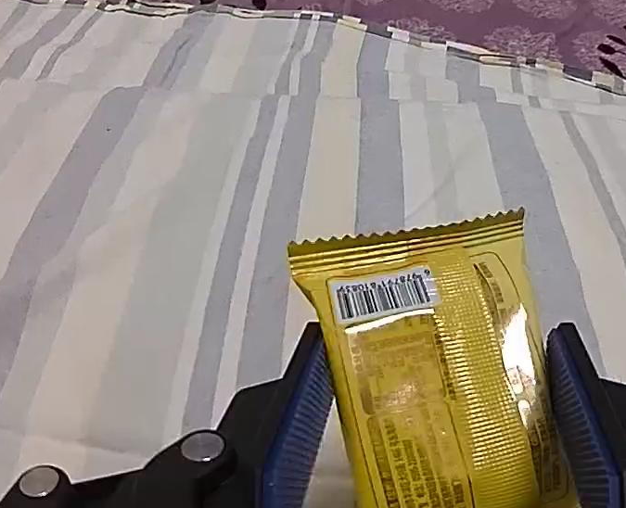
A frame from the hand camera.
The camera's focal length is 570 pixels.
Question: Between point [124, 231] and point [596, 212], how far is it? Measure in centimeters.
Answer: approx 27.7 centimeters

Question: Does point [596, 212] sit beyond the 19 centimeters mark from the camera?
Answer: Yes.

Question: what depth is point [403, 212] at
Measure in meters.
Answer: Its depth is about 0.317 meters.

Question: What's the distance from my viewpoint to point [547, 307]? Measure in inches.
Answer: 10.7 inches or so.

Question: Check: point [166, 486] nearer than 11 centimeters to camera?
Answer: Yes.

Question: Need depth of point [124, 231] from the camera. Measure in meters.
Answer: The depth is 0.302 meters.

